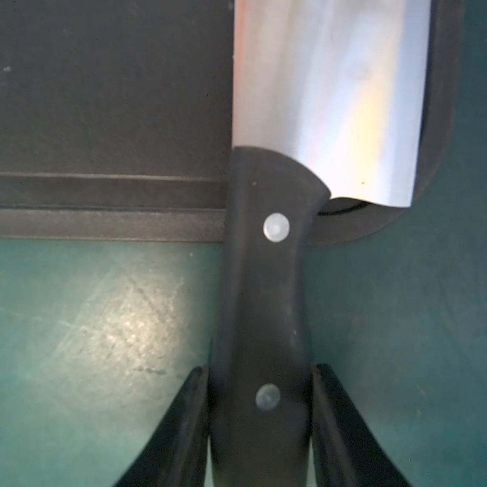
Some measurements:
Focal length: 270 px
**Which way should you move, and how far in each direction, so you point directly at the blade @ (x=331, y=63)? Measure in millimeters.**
right 19, up 95

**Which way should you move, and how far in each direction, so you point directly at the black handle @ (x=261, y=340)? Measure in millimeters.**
left 2, up 32

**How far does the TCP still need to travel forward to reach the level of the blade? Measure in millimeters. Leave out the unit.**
31

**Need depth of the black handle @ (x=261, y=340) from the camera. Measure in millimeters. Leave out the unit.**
74

